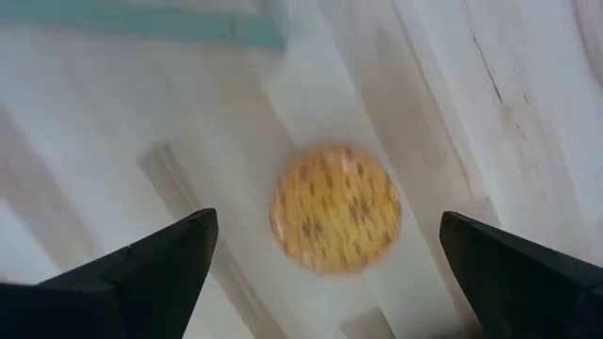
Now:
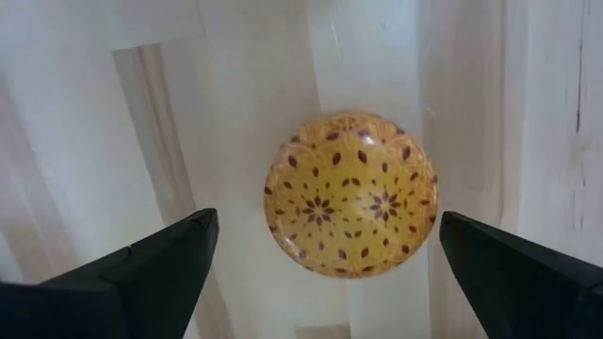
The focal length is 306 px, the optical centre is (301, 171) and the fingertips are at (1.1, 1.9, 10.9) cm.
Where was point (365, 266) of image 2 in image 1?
[363, 261]
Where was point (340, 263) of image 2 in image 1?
[343, 264]
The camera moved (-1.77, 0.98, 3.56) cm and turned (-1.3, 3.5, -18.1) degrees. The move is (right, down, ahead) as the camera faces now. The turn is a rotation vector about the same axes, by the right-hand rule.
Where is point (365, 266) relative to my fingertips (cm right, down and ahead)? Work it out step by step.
In image 1: (363, 261)
Lens distortion: small
With the camera's turn undone = (363, 261) rotated by (1.3, -3.5, 18.1) degrees = (314, 265)
Shift in x = 314 - 365 = -51 px
Pixels from centre = 314 - 301 = 13 px
Depth = (focal length * move right - pixels from centre * move ahead) / shift = (306 * (-1.77) - 13 * 3.56) / (-51) = (-541.62 - 46.28) / (-51) = -587.9 / (-51) = 11.5 cm
Right of the camera = (x - centre x) * depth / focal length = (365 - 301) * 11.5 / 306 = 2.4 cm
Down from the camera = (y - centre y) * depth / focal length = (266 - 171) * 11.5 / 306 = 3.6 cm
Offset = (right, down, depth) - fingertips = (2.4, 3.6, 11.5) - (1.1, 1.9, 10.9) = (1.3, 1.7, 0.6) cm
Would closing now pinch that exact spot? no
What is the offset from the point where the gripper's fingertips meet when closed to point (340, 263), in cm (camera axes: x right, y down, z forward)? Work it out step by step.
In image 1: (343, 264)
Lens distortion: small
With the camera's turn undone = (343, 264) rotated by (1.3, -3.5, 18.1) degrees = (295, 262)
Shift in x = 295 - 340 = -45 px
Pixels from centre = 295 - 301 = -6 px
Depth = (focal length * move right - pixels from centre * move ahead) / shift = (306 * (-1.77) - (-6) * 3.56) / (-45) = (-541.62 - (-21.36)) / (-45) = -520.26 / (-45) = 11.6 cm
Right of the camera = (x - centre x) * depth / focal length = (340 - 301) * 11.6 / 306 = 1.5 cm
Down from the camera = (y - centre y) * depth / focal length = (263 - 171) * 11.6 / 306 = 3.5 cm
Offset = (right, down, depth) - fingertips = (1.5, 3.5, 11.6) - (1.1, 1.9, 10.9) = (0.4, 1.6, 0.7) cm
Would closing now pinch that exact spot? maybe
